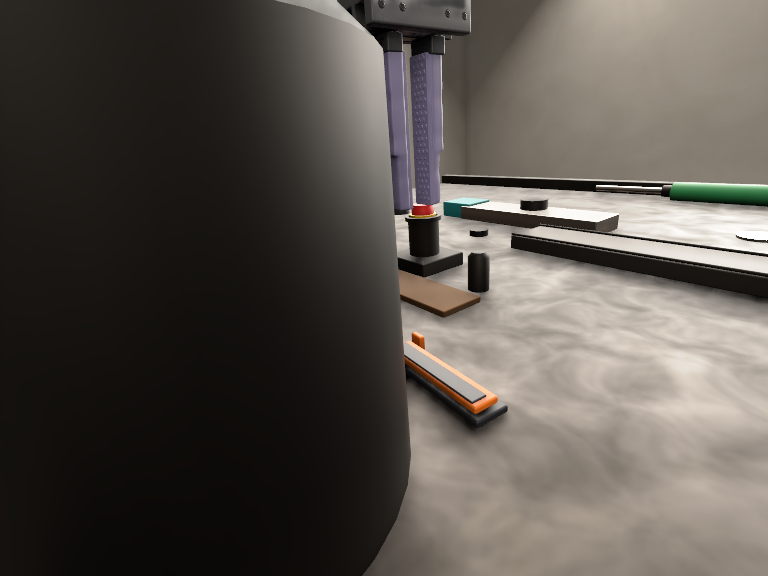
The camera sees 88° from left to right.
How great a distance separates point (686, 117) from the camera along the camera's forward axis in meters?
2.15

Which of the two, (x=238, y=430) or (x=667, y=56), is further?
(x=667, y=56)

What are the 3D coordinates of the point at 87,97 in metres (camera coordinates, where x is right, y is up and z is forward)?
(-0.061, 0.039, 0.082)

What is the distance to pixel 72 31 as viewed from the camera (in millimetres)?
78

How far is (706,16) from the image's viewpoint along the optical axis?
1.98m

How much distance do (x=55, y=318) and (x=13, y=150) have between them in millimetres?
36

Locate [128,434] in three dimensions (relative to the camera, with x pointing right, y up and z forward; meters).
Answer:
(-0.067, -0.038, 0.104)

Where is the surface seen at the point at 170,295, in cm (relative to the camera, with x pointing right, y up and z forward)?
(-5.4, -0.2, 10.0)

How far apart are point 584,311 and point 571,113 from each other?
8.915ft

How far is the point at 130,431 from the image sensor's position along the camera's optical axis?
10.4cm

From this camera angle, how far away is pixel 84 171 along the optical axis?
0.08m

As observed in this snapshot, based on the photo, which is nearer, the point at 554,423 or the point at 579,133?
the point at 554,423

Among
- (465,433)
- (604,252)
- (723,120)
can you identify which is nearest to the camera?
(465,433)

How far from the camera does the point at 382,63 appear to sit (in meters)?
0.17

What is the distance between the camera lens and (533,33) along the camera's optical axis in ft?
8.81

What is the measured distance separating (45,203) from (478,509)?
218 mm

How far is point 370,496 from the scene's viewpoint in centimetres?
17.6

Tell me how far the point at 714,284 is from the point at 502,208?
16.95 inches

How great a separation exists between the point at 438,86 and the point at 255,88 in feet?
0.67

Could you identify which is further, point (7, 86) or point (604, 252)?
point (604, 252)

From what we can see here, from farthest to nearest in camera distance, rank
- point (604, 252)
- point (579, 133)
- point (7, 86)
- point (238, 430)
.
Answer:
point (579, 133)
point (604, 252)
point (238, 430)
point (7, 86)

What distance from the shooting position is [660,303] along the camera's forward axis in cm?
41.5

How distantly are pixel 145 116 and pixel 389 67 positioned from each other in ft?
0.64
